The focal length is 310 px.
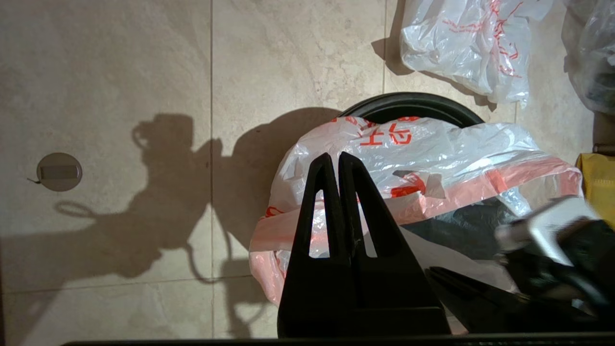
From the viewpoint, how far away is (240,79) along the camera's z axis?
0.52m

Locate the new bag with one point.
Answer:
[432,163]

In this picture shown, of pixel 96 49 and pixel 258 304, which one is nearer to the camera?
pixel 96 49

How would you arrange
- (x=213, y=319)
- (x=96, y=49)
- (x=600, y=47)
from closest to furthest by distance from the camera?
1. (x=96, y=49)
2. (x=213, y=319)
3. (x=600, y=47)

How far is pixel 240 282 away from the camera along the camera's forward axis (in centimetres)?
54.1

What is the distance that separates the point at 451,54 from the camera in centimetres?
50.0

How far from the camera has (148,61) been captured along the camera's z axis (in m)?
0.48

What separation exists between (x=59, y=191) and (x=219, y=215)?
23.8cm

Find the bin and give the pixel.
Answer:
(413, 103)

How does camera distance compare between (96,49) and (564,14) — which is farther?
(564,14)

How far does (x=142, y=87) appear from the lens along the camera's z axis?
1.589ft

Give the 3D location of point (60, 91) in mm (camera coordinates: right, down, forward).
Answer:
(-366, -130, 461)

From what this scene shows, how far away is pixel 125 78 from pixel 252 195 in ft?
0.88

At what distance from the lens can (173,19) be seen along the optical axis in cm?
48.4

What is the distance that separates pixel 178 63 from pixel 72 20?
153mm

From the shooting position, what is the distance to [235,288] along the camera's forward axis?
540 mm

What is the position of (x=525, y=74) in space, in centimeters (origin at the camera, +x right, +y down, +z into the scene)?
(38.2, -18.3, 54.5)

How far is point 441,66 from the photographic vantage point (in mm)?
517

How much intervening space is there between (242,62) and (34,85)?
11.83 inches
